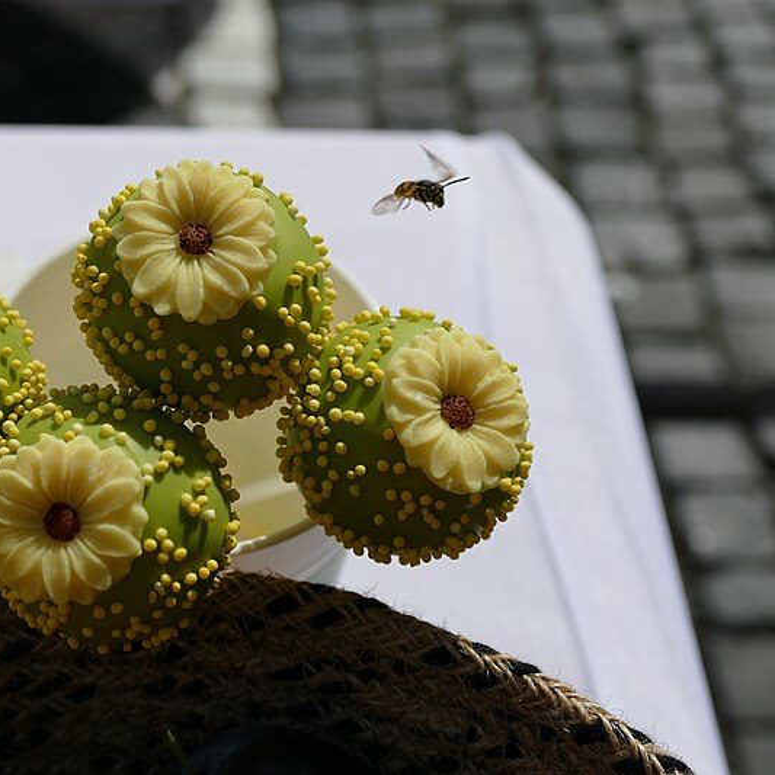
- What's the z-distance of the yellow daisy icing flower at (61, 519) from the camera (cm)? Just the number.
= 26.8
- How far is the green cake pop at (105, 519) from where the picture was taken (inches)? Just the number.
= 10.5
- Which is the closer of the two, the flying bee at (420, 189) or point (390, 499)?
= point (390, 499)
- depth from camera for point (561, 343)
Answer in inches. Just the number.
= 18.4
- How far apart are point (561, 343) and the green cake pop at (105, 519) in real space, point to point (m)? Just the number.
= 0.226
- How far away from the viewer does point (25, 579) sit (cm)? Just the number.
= 26.8
